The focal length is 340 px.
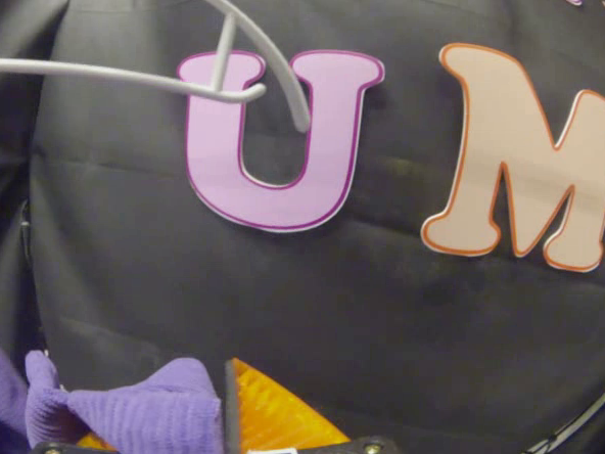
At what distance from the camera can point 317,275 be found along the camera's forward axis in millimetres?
475

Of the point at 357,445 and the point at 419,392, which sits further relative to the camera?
the point at 419,392

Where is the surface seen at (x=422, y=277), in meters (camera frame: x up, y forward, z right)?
(-0.078, 0.440, 0.175)

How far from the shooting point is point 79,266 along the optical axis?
53.0cm

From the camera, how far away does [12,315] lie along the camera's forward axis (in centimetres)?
50.1

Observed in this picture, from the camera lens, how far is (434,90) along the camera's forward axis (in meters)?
0.373

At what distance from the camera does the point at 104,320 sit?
0.537 m

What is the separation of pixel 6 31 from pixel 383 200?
2.477 feet

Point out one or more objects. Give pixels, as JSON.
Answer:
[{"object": "purple garment", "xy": [155, 425]}, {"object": "white hanger", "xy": [34, 66]}]

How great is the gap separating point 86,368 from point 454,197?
2.672 feet

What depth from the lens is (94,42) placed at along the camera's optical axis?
0.449m

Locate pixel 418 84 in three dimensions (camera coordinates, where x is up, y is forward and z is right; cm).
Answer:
(20.7, 37.8, 16.8)

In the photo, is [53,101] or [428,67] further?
[53,101]

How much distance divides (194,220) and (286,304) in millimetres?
208

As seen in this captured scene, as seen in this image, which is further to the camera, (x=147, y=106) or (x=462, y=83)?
(x=147, y=106)

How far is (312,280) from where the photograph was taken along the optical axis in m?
0.477

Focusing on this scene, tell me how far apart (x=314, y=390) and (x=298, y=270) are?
243 mm

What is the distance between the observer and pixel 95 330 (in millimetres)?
544
